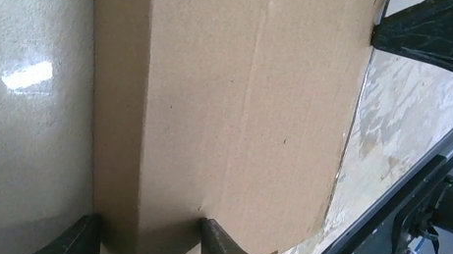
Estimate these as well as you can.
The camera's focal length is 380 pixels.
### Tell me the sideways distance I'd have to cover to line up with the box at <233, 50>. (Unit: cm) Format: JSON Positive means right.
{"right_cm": 2.9}

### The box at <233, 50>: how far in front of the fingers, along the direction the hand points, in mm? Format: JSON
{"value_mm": 28}

